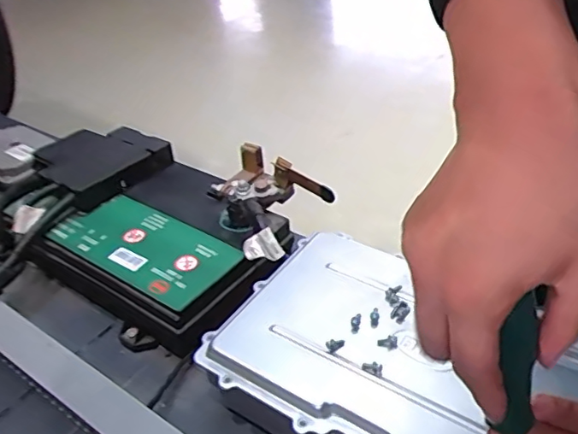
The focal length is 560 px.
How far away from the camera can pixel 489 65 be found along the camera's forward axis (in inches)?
9.46

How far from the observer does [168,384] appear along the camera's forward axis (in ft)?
1.732

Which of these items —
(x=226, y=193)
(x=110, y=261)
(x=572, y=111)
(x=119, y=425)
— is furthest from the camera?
(x=226, y=193)

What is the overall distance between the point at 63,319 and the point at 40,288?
0.174ft

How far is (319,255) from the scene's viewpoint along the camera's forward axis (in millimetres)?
561

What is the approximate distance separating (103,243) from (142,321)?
3.92 inches

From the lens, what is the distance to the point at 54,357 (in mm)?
520

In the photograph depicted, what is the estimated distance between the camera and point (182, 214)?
25.53 inches

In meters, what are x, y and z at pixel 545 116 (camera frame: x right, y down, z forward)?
(0.104, -0.041, 0.227)

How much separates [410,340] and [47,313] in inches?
16.19

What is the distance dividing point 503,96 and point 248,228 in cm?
40.6

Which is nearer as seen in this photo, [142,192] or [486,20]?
[486,20]

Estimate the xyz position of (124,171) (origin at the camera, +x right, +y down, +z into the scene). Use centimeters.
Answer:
(-20.2, -5.6, 68.4)

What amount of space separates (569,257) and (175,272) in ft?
1.351

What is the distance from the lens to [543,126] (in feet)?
0.745

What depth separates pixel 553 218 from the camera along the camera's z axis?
0.722 feet

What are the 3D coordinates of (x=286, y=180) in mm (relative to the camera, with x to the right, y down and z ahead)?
(-2, -42, 642)

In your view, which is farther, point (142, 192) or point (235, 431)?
point (142, 192)

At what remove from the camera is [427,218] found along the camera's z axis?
258 millimetres

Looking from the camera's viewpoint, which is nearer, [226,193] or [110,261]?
[110,261]

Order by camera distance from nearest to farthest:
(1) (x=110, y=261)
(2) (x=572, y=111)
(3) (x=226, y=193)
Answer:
(2) (x=572, y=111) < (1) (x=110, y=261) < (3) (x=226, y=193)

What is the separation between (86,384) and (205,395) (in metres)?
0.107

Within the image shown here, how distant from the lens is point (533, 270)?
224mm
